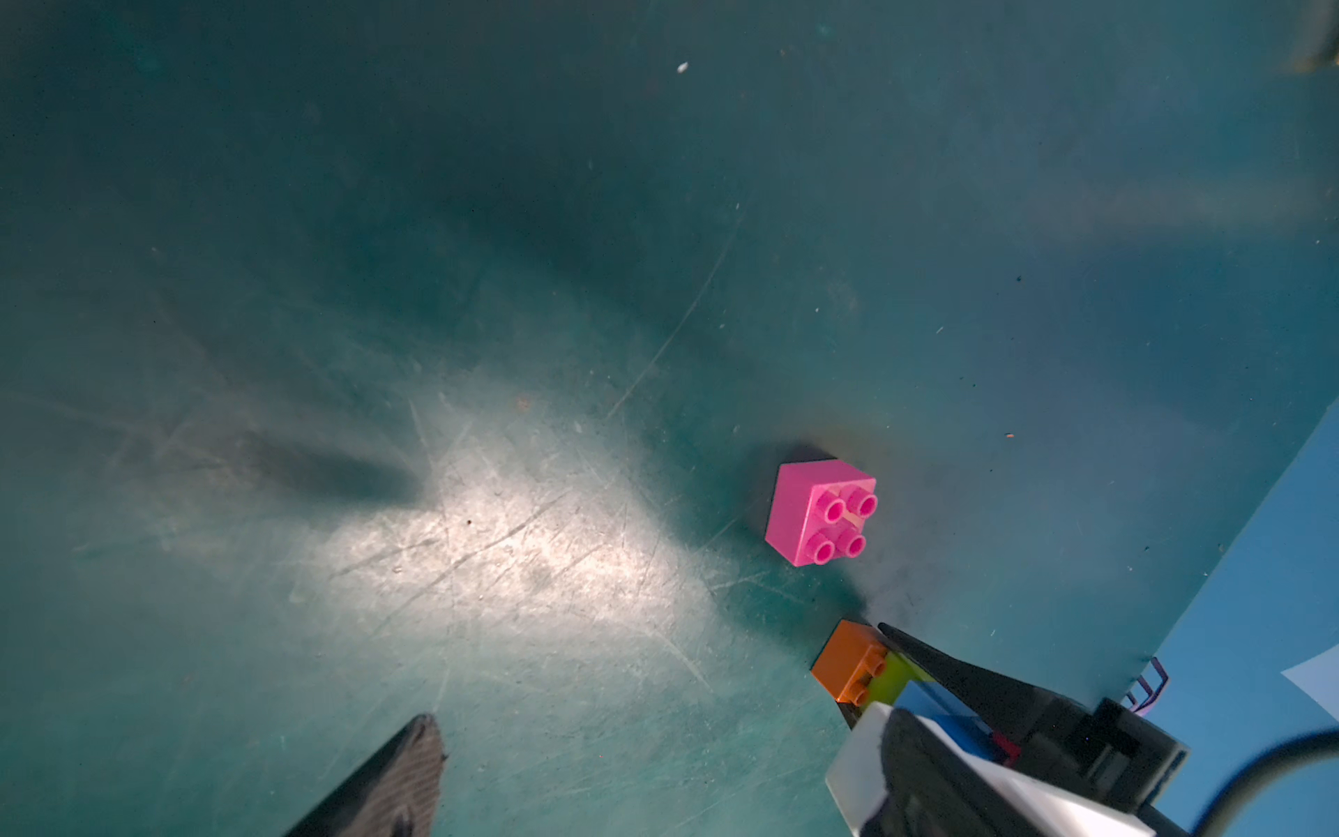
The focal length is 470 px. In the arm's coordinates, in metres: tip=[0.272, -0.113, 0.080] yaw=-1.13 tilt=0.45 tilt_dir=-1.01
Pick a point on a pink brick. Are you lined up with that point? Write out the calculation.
Pink brick: at (817, 510)
Where the gripper would land: (574, 527)
Offset right in the image ~ 0.083 m
Offset up in the image ~ -0.006 m (as if seen from straight overhead; perspective puts the point's pixel above the landing spot)
Image right, in the arm's axes = (cos(yaw), sin(yaw)) = (cos(-1.13), sin(-1.13)) = (0.427, -0.904)
Image up, in the arm's axes = (-sin(yaw), cos(yaw)) = (0.904, 0.427)
Move = offset right * image right + offset up * image up = 0.083 * (0.427, -0.904) + (-0.006) * (0.904, 0.427) = (0.030, -0.078) m
Target = tip + move = (0.272, -0.113) + (0.030, -0.078) = (0.302, -0.191) m
Distance to move = sqrt(0.030**2 + (-0.078)**2) = 0.084 m
Lined up (within 0.02 m)? 0.084 >= 0.02, so no
